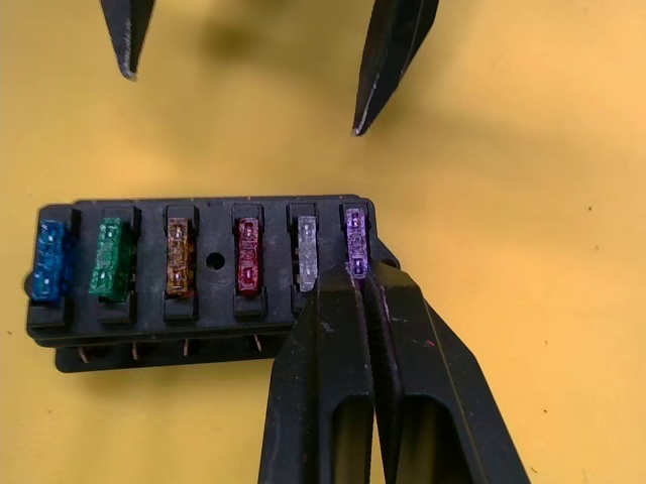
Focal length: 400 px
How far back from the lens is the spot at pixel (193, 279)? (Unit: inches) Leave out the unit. 4.3
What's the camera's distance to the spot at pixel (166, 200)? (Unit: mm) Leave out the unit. 114
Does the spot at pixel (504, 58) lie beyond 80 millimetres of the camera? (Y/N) Y
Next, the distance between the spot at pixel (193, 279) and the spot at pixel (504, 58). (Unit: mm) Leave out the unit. 148
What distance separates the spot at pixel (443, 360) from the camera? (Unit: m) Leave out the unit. 0.064
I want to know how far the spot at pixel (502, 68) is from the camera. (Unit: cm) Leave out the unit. 15.8
